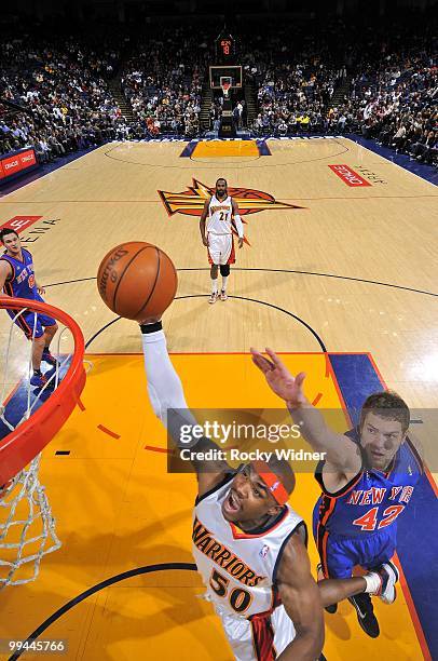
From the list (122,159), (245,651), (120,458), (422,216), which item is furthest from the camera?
(122,159)

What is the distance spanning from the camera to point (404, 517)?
330 cm

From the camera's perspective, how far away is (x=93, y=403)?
177 inches

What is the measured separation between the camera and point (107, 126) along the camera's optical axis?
2134 cm

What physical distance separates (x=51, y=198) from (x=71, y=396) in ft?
35.2

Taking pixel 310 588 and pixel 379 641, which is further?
pixel 379 641

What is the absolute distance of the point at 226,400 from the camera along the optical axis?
4484mm

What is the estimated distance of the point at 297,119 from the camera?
21719 mm

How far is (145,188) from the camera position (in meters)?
12.6

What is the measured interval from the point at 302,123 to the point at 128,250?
21600 millimetres

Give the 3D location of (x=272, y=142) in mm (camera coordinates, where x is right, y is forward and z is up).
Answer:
(2214, 19531, 7803)

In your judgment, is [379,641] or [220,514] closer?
[220,514]

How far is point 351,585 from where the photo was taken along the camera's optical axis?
8.20ft

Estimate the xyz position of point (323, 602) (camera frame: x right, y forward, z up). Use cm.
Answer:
(50, 228, -131)

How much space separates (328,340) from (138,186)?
9098 mm

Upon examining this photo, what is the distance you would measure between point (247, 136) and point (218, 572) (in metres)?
21.4

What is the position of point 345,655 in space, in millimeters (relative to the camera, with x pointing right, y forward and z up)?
(695, 2584, -1778)

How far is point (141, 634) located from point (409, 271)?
20.5ft

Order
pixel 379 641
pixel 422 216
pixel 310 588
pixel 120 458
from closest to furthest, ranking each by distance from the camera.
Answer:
pixel 310 588, pixel 379 641, pixel 120 458, pixel 422 216

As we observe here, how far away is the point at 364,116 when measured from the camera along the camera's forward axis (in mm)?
20859

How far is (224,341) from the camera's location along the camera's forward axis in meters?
5.47

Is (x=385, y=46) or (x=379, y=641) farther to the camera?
(x=385, y=46)

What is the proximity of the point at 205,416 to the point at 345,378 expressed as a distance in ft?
4.95
